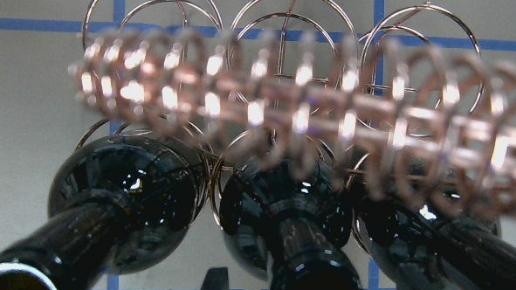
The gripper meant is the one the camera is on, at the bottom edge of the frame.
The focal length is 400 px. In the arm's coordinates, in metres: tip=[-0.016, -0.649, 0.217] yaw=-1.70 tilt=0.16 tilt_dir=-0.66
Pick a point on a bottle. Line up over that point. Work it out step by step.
Bottle: at (123, 196)
Going straight down, the gripper lands at: (311, 284)
Error right in the image: about -0.081 m
Error up in the image: about 0.033 m
Image right, in the arm's axes = (cos(yaw), sin(yaw)) = (cos(-1.70), sin(-1.70)) = (-0.129, -0.992)
Image up, in the arm's axes = (-sin(yaw), cos(yaw)) = (0.992, -0.129)
Move = error right * image right + error up * image up = -0.081 * (-0.129, -0.992) + 0.033 * (0.992, -0.129) = (0.043, 0.076) m
Target = tip + move = (-0.016, -0.649) + (0.043, 0.076) = (0.027, -0.573) m
Distance to move = sqrt(0.043^2 + 0.076^2) = 0.087 m
Lined up before moving (within 0.02 m)? 0.087 >= 0.02, so no
